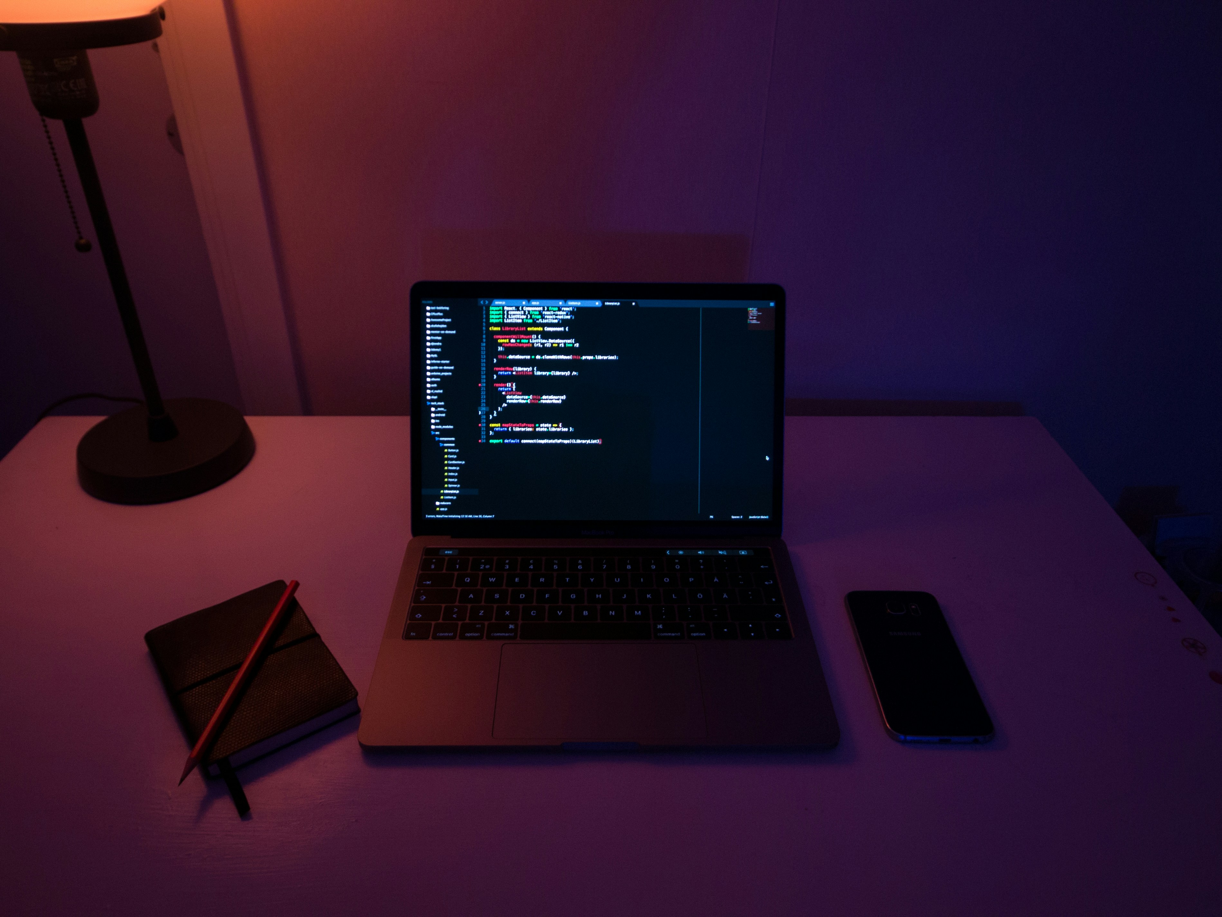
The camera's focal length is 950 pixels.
how far away is the red pencil at column 237, row 682 from the laptop keyboard at column 598, row 596
About 24.6 cm, straight-line.
The red pencil or point column 593, row 49: which one is nearer the camera?
That would be the red pencil.
How far from the black notebook at column 274, row 687 is the black smartphone at column 917, row 669?
About 42.7 cm.
Is it point column 943, row 242 or the black smartphone at column 917, row 669 that's farther from the camera?
Looks like point column 943, row 242.
How far does the lamp pull chain lie from the point of view of this shot?
Looks like 71.0 cm.
What's the depth to point column 436, row 625?
Somewhere near 66.3 cm.
The laptop at column 598, row 524 is how far from the camera?
That's 73.7 cm.
